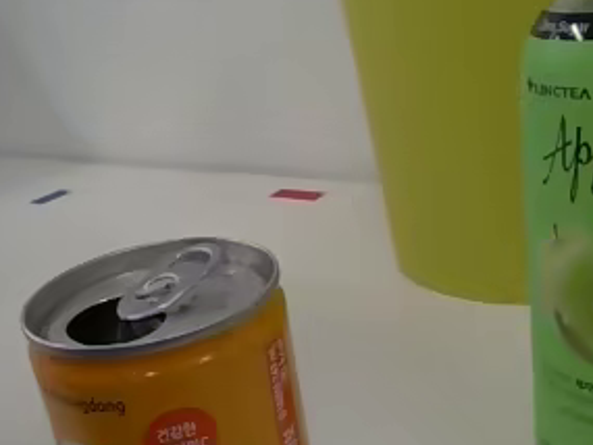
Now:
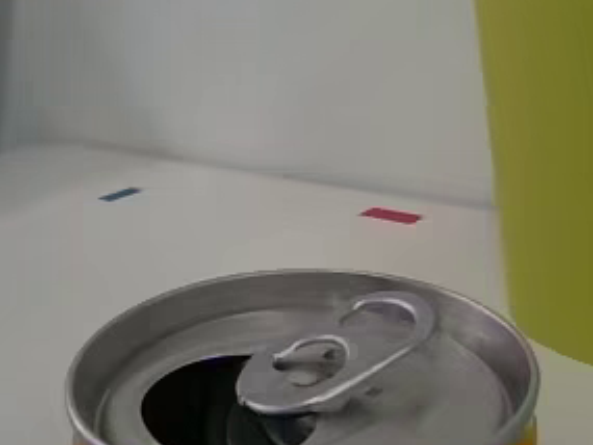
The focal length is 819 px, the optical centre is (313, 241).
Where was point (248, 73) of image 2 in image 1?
[158, 77]
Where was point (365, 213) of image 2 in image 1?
[274, 194]
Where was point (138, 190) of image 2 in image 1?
[66, 191]
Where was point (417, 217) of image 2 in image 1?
[319, 194]
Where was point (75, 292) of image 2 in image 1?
[22, 285]
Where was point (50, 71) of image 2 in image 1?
out of view
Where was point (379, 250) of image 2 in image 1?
[288, 225]
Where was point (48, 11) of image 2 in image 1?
out of view
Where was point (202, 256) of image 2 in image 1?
[133, 244]
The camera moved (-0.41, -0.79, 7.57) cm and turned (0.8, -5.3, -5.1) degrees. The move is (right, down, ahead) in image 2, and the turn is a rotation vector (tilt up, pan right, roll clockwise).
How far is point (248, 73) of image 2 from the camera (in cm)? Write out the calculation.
Same point in image 1: (158, 77)
Lens distortion: small
Without the rotation = (158, 77) rotated by (-0.8, 5.3, 5.1) degrees = (250, 81)
Disparity in y = 81 − 73 = 8 px, too small to triangulate
Depth ≈ 69.0 cm
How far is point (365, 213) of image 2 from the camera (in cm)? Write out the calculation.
Same point in image 1: (274, 194)
Lens distortion: small
Without the rotation = (274, 194) rotated by (-0.8, 5.3, 5.1) degrees = (354, 206)
Disparity in x = 354 − 365 = -11 px
Pixels from centre = 354 − 313 = 41 px
Depth = (focal length × move right − pixels from centre × move ahead) / disparity = (819 × (-0.41) − 41 × 7.57) / (-11) = (-335.79 − 310.37) / (-11) = -646.16 / (-11) = 58.7 cm
